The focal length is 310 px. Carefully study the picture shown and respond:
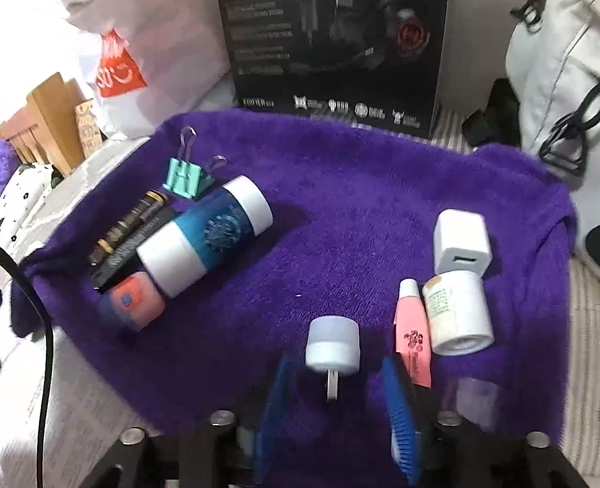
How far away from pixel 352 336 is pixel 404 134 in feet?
0.700

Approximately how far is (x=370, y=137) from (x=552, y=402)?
188 millimetres

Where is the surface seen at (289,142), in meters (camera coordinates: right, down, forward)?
(-0.009, -0.079, 0.228)

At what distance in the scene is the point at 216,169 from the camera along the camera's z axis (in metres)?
0.248

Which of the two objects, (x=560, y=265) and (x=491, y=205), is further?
(x=491, y=205)

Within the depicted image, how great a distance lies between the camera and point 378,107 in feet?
0.826

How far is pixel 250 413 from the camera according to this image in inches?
2.98

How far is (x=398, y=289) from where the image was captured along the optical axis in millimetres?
152

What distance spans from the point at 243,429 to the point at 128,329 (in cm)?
11.4

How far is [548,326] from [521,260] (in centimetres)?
5.4

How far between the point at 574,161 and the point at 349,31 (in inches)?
7.71

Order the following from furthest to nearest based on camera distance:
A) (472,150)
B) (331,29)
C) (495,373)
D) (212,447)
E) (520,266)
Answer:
(472,150) → (331,29) → (520,266) → (495,373) → (212,447)

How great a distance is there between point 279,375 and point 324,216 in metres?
0.117

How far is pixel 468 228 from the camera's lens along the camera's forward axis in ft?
0.463

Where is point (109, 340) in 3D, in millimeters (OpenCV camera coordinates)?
(-117, 53, 152)

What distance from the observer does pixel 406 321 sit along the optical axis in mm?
128

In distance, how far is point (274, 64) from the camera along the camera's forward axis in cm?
26.3

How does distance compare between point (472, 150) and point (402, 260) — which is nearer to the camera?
point (402, 260)

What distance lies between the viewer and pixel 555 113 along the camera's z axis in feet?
0.396

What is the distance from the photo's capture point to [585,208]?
123 millimetres

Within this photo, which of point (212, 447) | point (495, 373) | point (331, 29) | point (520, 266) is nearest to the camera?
point (212, 447)

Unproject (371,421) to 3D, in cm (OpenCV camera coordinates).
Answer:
(3.0, 7.6, 11.2)

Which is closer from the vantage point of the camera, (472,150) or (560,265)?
(560,265)
